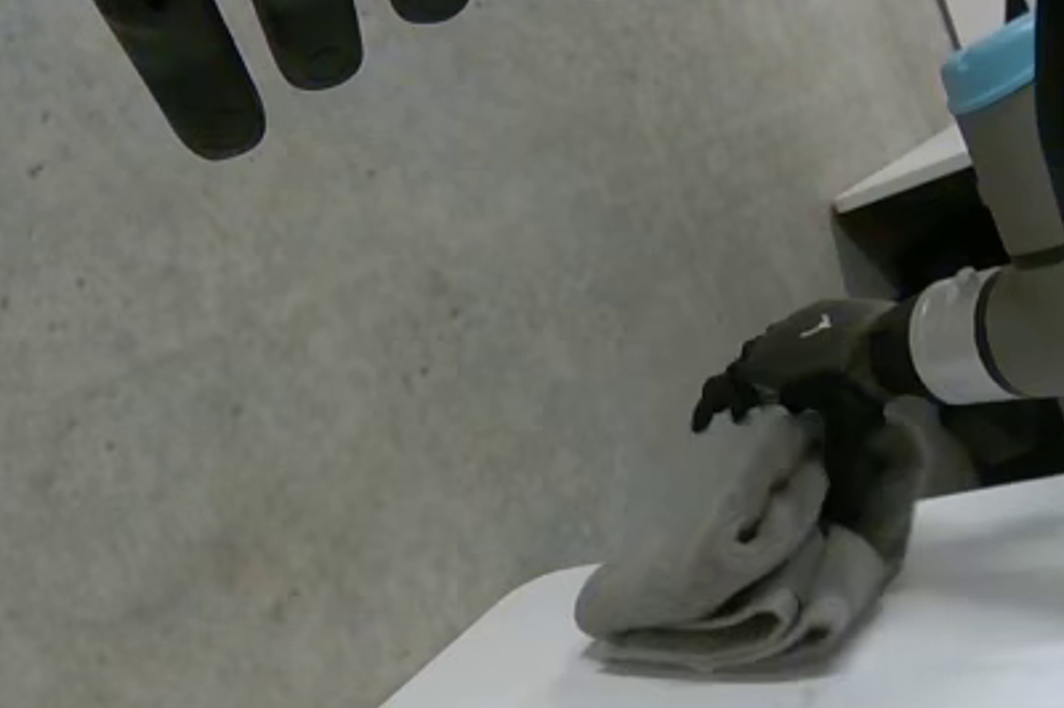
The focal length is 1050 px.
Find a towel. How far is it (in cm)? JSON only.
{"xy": [767, 581], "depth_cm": 56.9}
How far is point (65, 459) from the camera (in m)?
0.652
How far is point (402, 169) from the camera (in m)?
0.947
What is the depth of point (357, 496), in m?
0.828
